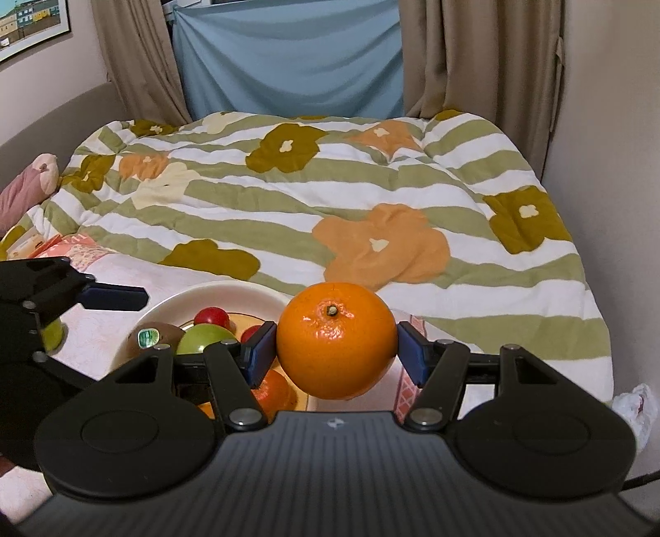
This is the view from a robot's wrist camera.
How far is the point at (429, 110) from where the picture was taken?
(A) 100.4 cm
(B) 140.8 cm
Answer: A
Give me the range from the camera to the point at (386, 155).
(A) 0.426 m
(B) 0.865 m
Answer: B
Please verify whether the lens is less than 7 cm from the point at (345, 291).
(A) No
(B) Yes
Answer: A
